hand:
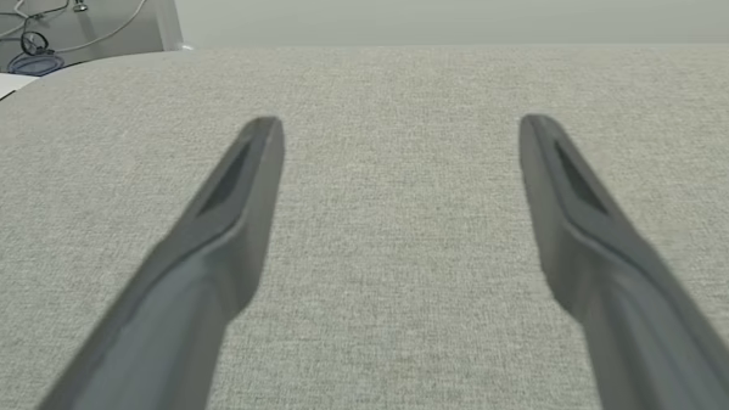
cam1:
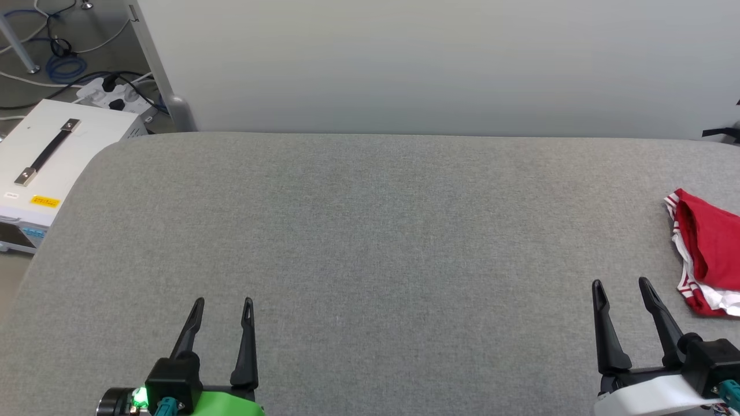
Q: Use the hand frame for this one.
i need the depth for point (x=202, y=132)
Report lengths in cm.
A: Roughly 38.5 cm from the viewpoint.
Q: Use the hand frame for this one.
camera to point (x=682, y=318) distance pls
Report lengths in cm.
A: Somewhere near 6.9 cm.
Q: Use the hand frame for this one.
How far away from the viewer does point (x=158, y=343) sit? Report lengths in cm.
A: About 6.9 cm.
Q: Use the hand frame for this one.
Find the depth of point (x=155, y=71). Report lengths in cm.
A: I'd estimate 47.6 cm.
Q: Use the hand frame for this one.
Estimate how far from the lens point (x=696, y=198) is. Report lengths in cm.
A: Estimated at 30.4 cm.
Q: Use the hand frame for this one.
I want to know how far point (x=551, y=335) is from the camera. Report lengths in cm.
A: 25.4 cm.
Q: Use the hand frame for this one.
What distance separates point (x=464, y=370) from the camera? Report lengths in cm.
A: 24.6 cm or so.
